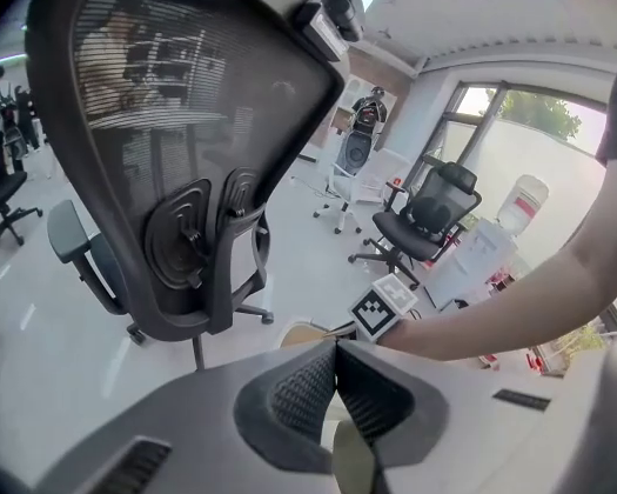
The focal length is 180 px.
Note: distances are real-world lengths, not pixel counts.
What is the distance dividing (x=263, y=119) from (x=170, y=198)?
0.696 ft

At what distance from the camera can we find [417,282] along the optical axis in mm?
1397

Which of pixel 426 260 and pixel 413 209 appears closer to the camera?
pixel 426 260

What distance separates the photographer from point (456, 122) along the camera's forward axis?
193.1 cm

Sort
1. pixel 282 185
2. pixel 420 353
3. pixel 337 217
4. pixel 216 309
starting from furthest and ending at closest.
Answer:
1. pixel 282 185
2. pixel 337 217
3. pixel 216 309
4. pixel 420 353

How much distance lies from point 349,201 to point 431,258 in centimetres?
81.6

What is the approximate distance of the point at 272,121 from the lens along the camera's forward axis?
0.318 meters

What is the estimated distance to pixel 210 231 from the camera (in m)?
0.399

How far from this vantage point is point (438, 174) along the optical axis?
1279 mm

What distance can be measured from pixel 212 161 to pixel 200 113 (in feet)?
0.318

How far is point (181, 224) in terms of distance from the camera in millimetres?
304

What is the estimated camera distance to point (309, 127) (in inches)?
16.19

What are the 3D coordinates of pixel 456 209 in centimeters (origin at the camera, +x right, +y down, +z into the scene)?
(123.6, -32.9, 118.4)

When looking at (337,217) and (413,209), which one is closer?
(413,209)

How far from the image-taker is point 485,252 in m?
0.965

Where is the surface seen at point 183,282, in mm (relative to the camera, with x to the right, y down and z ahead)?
(-286, 79, 366)

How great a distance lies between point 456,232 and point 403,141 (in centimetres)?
269.6

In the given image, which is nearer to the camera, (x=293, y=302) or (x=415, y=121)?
(x=293, y=302)

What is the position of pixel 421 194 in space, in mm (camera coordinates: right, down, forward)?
(1022, -494, 1402)

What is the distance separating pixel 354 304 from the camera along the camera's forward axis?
257 millimetres

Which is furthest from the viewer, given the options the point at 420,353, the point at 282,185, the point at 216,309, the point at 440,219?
the point at 282,185

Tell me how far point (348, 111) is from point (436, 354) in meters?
3.936

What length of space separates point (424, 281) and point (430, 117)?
281.4 cm
